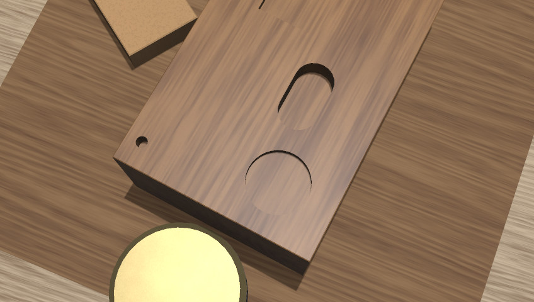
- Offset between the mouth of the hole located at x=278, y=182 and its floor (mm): 4
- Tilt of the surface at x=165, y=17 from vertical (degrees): 90
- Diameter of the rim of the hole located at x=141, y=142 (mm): 7
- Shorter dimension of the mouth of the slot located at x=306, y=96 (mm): 24
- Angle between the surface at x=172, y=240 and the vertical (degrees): 90
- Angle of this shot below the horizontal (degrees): 74
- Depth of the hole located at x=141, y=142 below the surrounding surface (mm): 11
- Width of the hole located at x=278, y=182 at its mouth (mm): 38
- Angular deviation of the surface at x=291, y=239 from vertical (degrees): 90
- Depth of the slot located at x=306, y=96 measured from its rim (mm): 15
